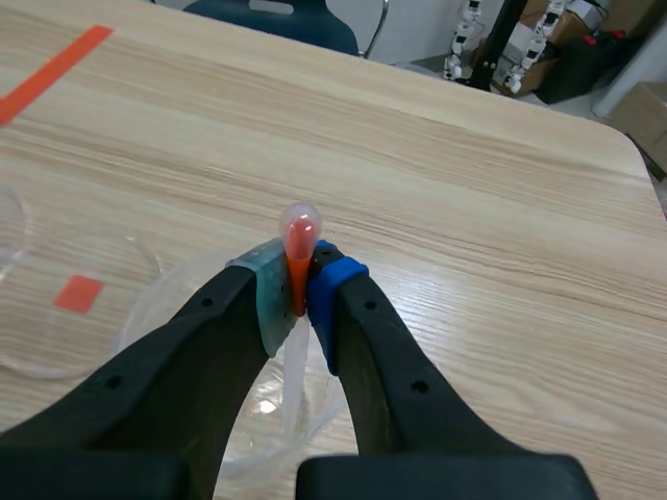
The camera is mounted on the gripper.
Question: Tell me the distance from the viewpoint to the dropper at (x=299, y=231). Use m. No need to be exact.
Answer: 0.11

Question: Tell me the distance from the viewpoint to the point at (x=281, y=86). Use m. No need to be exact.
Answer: 0.38

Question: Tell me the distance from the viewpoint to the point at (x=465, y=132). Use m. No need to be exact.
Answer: 0.38

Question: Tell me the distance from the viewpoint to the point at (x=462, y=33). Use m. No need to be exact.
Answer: 1.52

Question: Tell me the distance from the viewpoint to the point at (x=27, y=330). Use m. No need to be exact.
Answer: 0.21

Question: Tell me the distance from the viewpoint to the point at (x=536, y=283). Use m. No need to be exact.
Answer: 0.29

